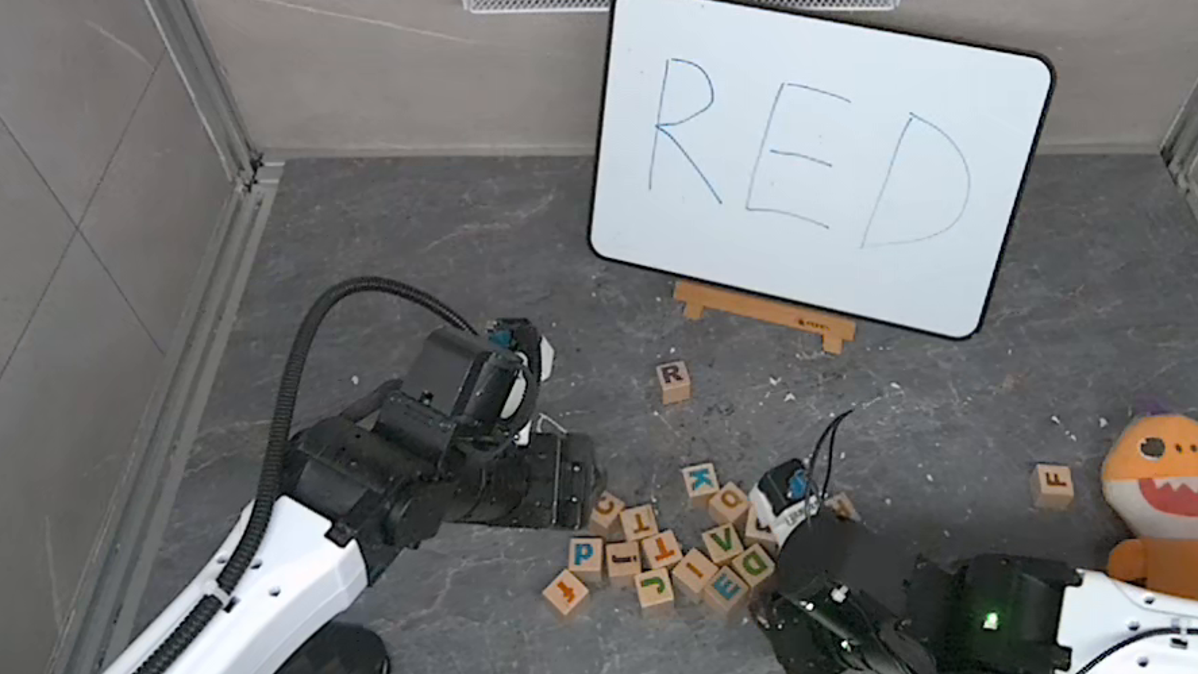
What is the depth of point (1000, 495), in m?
0.95
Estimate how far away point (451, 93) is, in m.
1.18
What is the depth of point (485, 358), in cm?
60.2
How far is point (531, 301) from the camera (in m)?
1.10
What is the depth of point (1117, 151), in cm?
125.1
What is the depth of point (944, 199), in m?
0.95
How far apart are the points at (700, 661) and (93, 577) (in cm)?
59.1
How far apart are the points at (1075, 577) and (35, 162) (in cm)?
88.7
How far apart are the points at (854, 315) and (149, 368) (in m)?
0.77
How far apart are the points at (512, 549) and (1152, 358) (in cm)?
69.5
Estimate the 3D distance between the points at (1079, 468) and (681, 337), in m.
0.41
